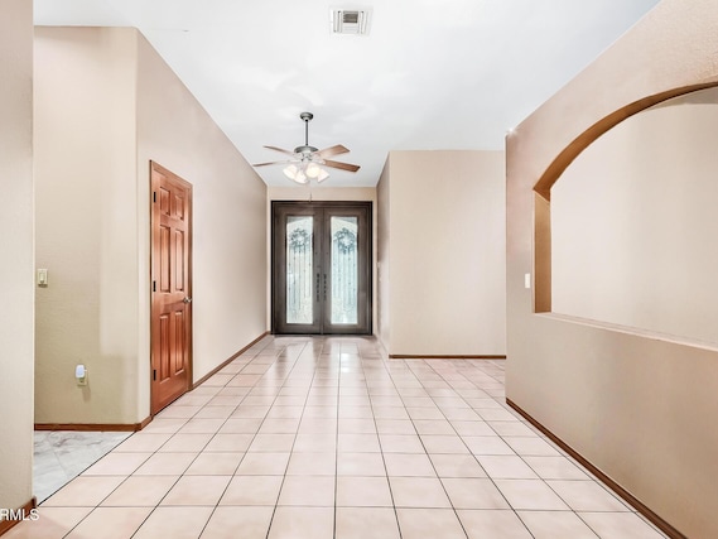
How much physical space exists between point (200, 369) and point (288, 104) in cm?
296

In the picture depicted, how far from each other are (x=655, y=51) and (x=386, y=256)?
4320 mm

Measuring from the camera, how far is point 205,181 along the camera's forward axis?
4.42 m

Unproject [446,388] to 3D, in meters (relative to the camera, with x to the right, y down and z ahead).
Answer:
(0.93, 1.27, 4.25)

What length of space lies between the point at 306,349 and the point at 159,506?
448 cm

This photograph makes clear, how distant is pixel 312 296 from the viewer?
26.6 ft

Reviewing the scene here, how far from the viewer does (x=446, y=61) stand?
3.34 m

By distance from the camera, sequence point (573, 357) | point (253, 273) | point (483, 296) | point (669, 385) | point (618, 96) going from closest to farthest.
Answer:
point (669, 385)
point (618, 96)
point (573, 357)
point (483, 296)
point (253, 273)

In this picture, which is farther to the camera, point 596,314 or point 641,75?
point 596,314

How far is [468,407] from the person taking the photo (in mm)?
3635

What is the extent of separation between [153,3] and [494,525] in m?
3.69

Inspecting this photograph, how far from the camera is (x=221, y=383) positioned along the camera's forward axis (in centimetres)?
435

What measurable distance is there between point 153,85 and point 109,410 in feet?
8.42

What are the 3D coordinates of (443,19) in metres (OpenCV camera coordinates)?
(0.59, -1.75, 2.79)

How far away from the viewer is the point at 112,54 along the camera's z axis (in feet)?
9.59

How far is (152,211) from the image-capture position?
3.16 m

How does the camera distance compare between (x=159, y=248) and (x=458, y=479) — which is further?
(x=159, y=248)

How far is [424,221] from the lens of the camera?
5.75m

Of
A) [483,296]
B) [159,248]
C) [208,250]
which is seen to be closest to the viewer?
[159,248]

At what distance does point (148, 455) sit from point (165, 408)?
92 cm

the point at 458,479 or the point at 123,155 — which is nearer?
the point at 458,479

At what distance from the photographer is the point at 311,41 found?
9.94 feet

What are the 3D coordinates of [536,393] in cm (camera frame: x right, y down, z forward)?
(140, 97, 314)
